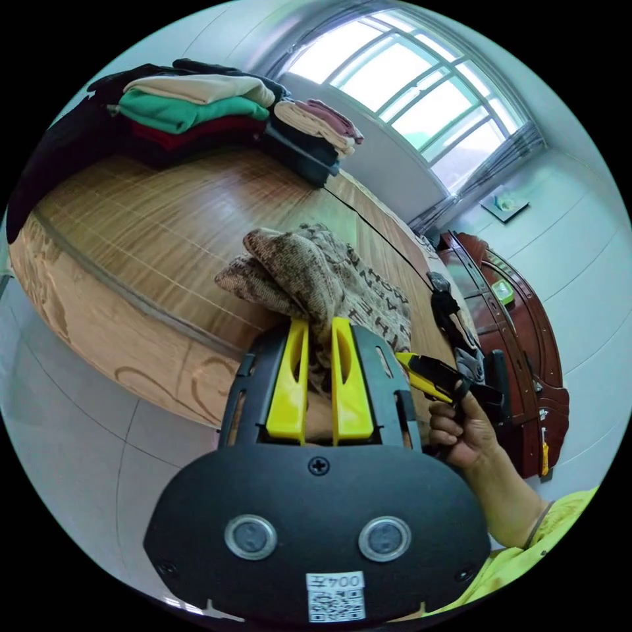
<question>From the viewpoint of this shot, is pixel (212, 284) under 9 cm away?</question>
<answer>No.</answer>
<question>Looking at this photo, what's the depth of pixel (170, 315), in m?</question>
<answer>About 0.165 m.</answer>
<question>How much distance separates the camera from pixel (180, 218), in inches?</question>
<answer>About 8.6 in.</answer>
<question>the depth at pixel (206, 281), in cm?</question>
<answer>About 20.8 cm.</answer>
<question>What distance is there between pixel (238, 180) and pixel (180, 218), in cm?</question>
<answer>About 22.7 cm.</answer>
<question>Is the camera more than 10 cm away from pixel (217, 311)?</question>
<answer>Yes.</answer>
